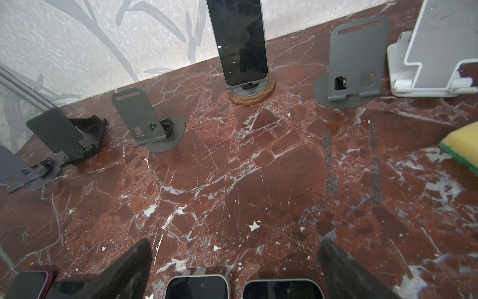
Ignoring left-right and up-down, how far ahead of the fingers along the tool axis is the phone at pixel (x=236, y=16)? Answer in a sentence. The along-axis distance from the fingertips to the phone at pixel (x=236, y=16) works out to 22.0 cm.
In the gripper's frame of reference, is the phone at pixel (x=236, y=16) up or down from the jaws' axis, and how much? Answer in a sentence. Measured in the wrist cam image, the phone at pixel (x=236, y=16)'s vertical distance from the end effector's aim line is 13.8 cm up.
Estimate how far the phone at pixel (x=236, y=16) sits to the left or right of the gripper tips. Answer in a sentence. The TCP must translate sideways to align with the phone at pixel (x=236, y=16), by 0.9 cm right.
